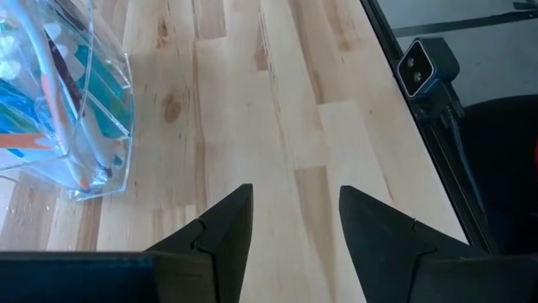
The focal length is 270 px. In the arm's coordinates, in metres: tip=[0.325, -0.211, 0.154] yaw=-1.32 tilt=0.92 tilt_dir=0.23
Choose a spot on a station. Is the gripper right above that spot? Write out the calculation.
Station: pixel (68, 109)
Going straight down, the gripper lands at: (278, 266)
Offset right in the image ≈ -0.145 m
Offset up in the image ≈ 0.078 m
Image right, in the arm's axes = (cos(yaw), sin(yaw)) = (cos(-1.32), sin(-1.32)) = (0.248, -0.969)
Image up, in the arm's axes = (-sin(yaw), cos(yaw)) = (0.969, 0.248)
Move = offset right · image right + offset up · image up = -0.145 · (0.248, -0.969) + 0.078 · (0.969, 0.248) = (0.040, 0.160) m
Target = tip + move = (0.325, -0.211) + (0.040, 0.160) = (0.365, -0.051) m
Distance to move = √(0.040² + 0.160²) = 0.165 m
Lined up (within 0.02 m)? 0.165 ≥ 0.02, so no
